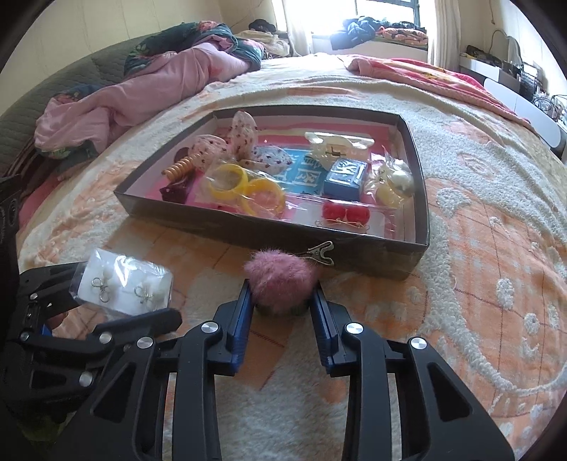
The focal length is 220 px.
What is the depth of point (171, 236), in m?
0.18
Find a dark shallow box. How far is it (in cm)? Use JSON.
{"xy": [363, 253], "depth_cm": 11.9}
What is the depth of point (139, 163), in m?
0.35
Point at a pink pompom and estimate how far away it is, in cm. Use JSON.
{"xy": [282, 281], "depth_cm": 10.3}
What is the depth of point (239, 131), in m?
0.22
